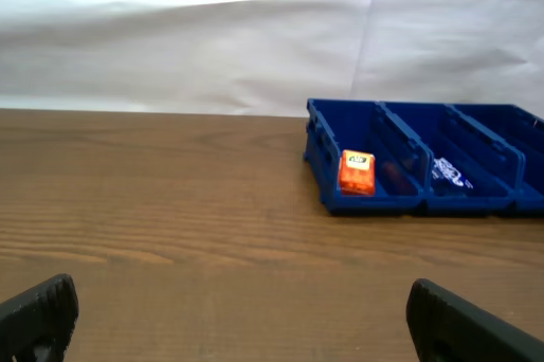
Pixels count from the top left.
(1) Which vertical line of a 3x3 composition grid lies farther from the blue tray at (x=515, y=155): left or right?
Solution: Left
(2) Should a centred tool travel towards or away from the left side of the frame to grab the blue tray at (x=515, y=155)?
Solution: Away from
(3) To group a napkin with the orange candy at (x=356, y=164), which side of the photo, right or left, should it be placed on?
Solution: Right
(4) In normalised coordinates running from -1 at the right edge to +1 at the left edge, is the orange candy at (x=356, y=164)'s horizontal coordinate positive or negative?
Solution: Negative
